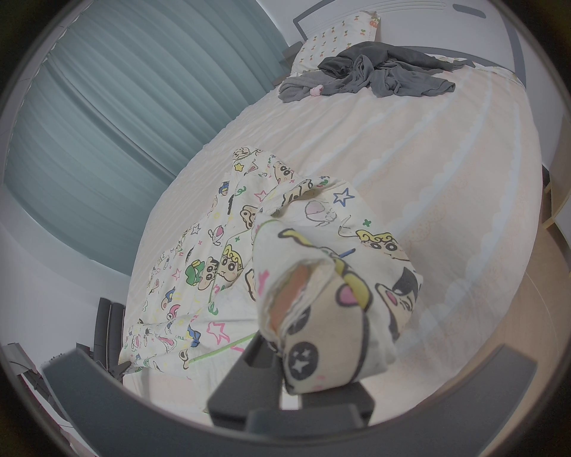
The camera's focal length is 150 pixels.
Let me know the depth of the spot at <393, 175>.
15.0 centimeters

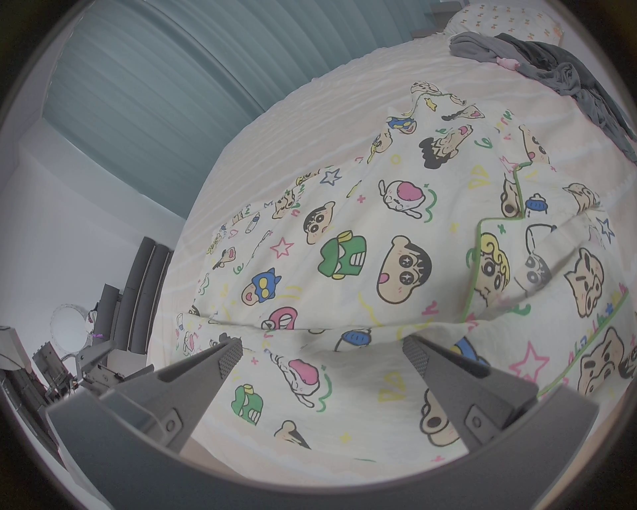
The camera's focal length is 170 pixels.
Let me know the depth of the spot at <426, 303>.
10.3 centimeters

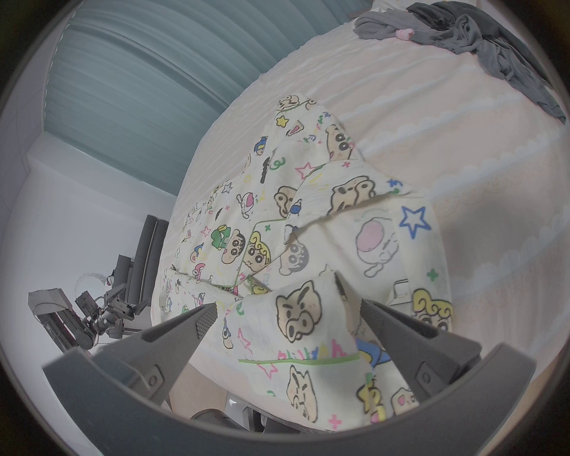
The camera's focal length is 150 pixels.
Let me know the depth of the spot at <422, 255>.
8.3 centimeters

